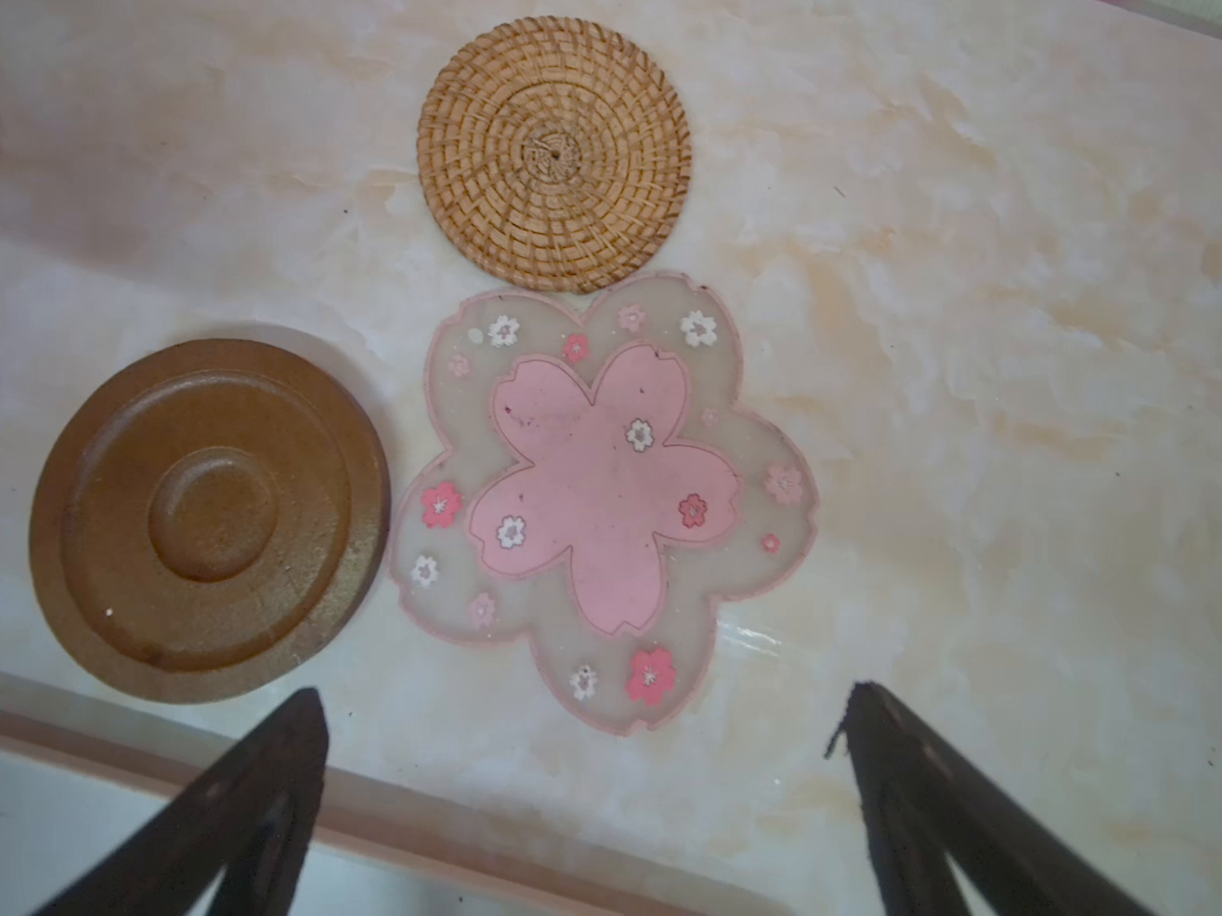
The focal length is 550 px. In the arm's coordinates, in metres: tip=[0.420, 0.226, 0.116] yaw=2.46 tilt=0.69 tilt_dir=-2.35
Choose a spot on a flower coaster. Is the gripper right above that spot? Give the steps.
Flower coaster: pixel (613, 502)
Where the gripper would land: (560, 634)
Error right in the picture: about 0.019 m
Error up in the picture: about 0.042 m
Picture right, in the arm's axes = (cos(yaw), sin(yaw)) = (cos(2.46), sin(2.46)) = (-0.777, 0.630)
Picture up, in the arm's axes = (-sin(yaw), cos(yaw)) = (-0.630, -0.777)
Move = error right * picture right + error up * picture up = 0.019 * (-0.777, 0.630) + 0.042 * (-0.630, -0.777) = (-0.041, -0.021) m
Goal = tip + move = (0.420, 0.226) + (-0.041, -0.021) = (0.379, 0.205) m
Length of the move = sqrt((-0.041)^2 + (-0.021)^2) = 0.046 m
Lined up (within 0.02 m)? 0.046 >= 0.02, so no
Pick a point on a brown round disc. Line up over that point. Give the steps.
Brown round disc: pixel (211, 496)
Where the gripper would land: (560, 634)
Error right in the picture: about -0.119 m
Error up in the picture: about 0.042 m
Picture right, in the arm's axes = (cos(yaw), sin(yaw)) = (cos(2.46), sin(2.46)) = (-0.777, 0.630)
Picture up, in the arm's axes = (-sin(yaw), cos(yaw)) = (-0.630, -0.777)
Move = error right * picture right + error up * picture up = -0.119 * (-0.777, 0.630) + 0.042 * (-0.630, -0.777) = (0.066, -0.108) m
Goal = tip + move = (0.420, 0.226) + (0.066, -0.108) = (0.486, 0.118) m
Length of the move = sqrt(0.066^2 + (-0.108)^2) = 0.127 m
Lined up already (within 0.02 m)? 0.127 >= 0.02, so no
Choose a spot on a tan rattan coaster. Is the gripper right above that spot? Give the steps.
Tan rattan coaster: pixel (554, 146)
Where the gripper would land: (560, 634)
Error right in the picture: about -0.005 m
Error up in the picture: about 0.173 m
Picture right, in the arm's axes = (cos(yaw), sin(yaw)) = (cos(2.46), sin(2.46)) = (-0.777, 0.630)
Picture up, in the arm's axes = (-sin(yaw), cos(yaw)) = (-0.630, -0.777)
Move = error right * picture right + error up * picture up = -0.005 * (-0.777, 0.630) + 0.173 * (-0.630, -0.777) = (-0.105, -0.138) m
Goal = tip + move = (0.420, 0.226) + (-0.105, -0.138) = (0.315, 0.088) m
Length of the move = sqrt((-0.105)^2 + (-0.138)^2) = 0.173 m
Lined up (within 0.02 m)? 0.173 >= 0.02, so no
